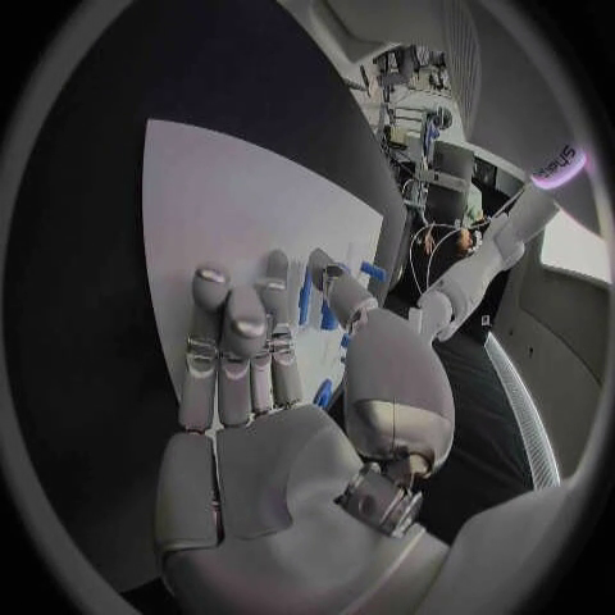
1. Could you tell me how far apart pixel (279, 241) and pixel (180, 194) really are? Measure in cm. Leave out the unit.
7.7
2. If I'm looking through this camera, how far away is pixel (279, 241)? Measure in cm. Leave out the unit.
12.8
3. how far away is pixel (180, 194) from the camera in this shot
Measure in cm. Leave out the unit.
6.5
